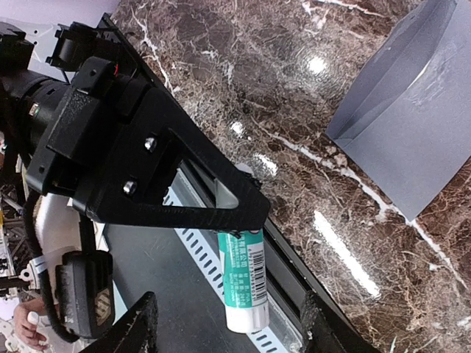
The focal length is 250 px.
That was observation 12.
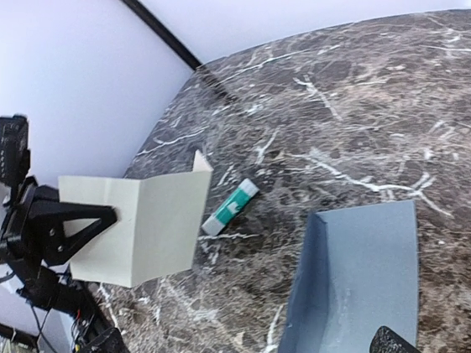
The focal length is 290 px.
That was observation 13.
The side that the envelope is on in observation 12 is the right.
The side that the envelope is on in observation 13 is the left.
